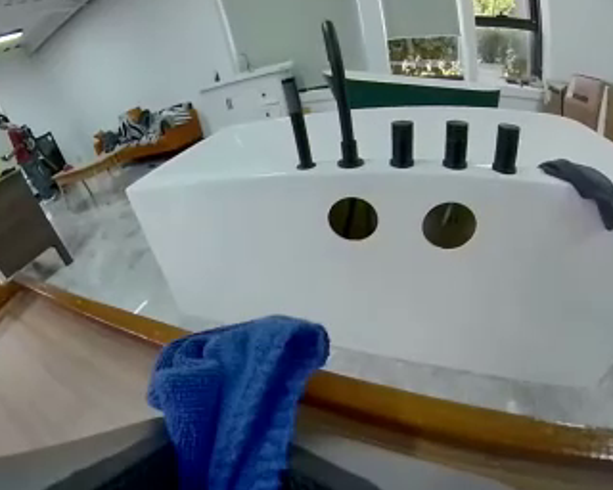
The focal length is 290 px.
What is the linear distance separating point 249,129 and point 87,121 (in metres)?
4.677

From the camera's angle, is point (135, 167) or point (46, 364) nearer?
point (46, 364)

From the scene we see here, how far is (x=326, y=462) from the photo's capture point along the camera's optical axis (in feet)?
0.219

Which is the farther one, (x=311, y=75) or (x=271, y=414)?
(x=311, y=75)

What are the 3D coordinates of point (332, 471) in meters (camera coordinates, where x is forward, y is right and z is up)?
(0.062, 0.010, -0.056)

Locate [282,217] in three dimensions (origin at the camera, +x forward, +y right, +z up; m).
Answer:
(0.718, -0.056, 0.068)

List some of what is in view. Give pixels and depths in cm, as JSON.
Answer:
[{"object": "cloth", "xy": [225, 443], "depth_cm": 6.4}]

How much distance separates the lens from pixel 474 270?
0.646 m

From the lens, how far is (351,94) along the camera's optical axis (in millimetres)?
1947

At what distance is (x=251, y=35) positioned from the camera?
313.4 cm

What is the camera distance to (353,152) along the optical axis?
0.625 metres

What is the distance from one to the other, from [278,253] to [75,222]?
257.9 centimetres

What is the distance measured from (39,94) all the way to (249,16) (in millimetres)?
4019

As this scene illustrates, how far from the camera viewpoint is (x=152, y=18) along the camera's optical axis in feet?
9.584

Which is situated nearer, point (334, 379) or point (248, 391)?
point (248, 391)

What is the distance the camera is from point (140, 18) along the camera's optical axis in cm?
291.8

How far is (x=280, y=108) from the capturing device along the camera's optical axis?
120.40 inches

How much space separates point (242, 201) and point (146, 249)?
4.009 ft
